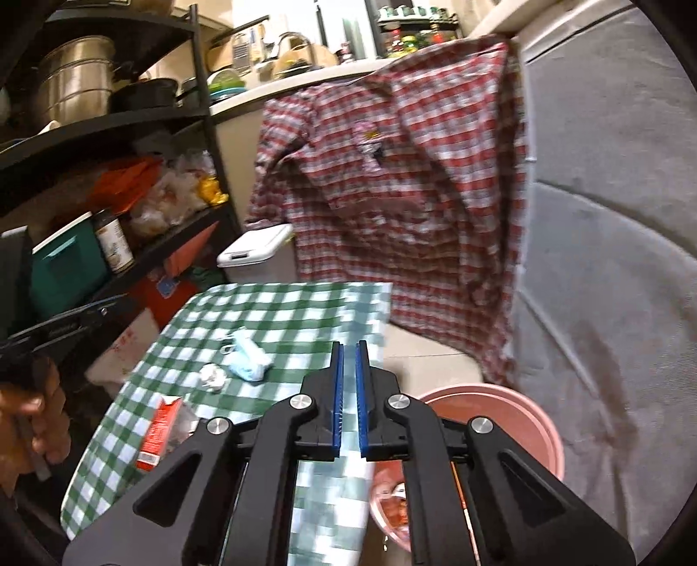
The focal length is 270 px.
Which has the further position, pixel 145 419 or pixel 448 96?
pixel 448 96

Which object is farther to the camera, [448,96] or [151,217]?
[151,217]

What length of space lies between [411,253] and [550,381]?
50.0 centimetres

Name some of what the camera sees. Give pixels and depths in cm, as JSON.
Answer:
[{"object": "pink bucket", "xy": [540, 417], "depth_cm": 25.6}, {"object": "red wrapper", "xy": [164, 426], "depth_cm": 24.2}, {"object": "green-checked table", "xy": [278, 304], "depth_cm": 52.8}, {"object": "crumpled paper ball", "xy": [213, 376], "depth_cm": 35.2}, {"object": "blue face mask", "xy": [245, 363], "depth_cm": 37.0}]

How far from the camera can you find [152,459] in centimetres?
19.7

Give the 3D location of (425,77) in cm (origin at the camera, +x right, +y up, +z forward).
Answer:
(15.6, 42.0, 40.3)

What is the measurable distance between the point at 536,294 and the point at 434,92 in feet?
1.372

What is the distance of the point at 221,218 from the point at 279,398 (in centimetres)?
71.2

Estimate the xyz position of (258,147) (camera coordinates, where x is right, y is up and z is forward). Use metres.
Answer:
(-0.295, 0.450, 0.754)

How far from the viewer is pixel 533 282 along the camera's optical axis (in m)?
0.357

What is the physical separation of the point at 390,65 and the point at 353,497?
752 millimetres

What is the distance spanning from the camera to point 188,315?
0.541 metres

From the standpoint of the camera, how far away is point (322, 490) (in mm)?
215

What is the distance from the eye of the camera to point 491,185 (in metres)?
0.389

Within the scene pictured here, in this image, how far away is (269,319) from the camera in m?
0.490

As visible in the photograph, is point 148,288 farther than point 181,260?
No

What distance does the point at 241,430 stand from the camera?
6.9 cm

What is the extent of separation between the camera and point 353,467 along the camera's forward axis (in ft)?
0.771
